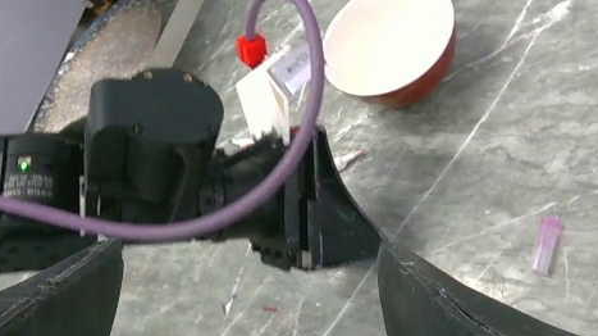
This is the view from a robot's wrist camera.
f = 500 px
The gripper needs to line up with the bowl at (396, 35); what side-to-side move does that take in centimetres? Answer in a sentence.
Answer:
To be in line with the bowl at (396, 35), the fingertips should slide 12.3cm right.
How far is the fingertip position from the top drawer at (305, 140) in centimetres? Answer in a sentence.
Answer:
I'd need a view that shows the top drawer, and this one doesn't.
